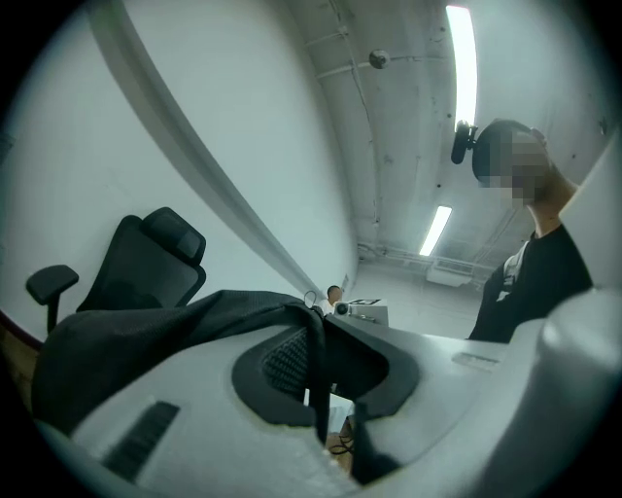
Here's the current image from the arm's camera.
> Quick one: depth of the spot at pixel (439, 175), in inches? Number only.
71.8
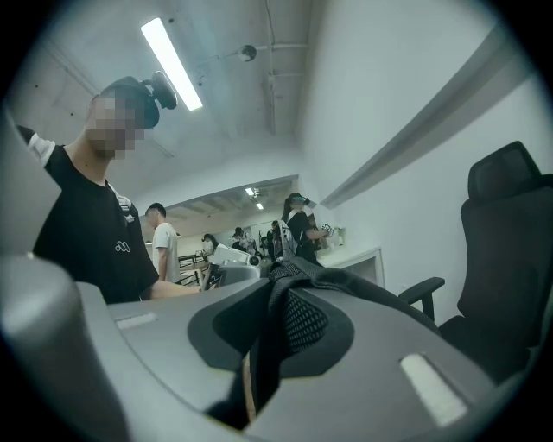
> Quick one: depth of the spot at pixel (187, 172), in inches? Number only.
94.7
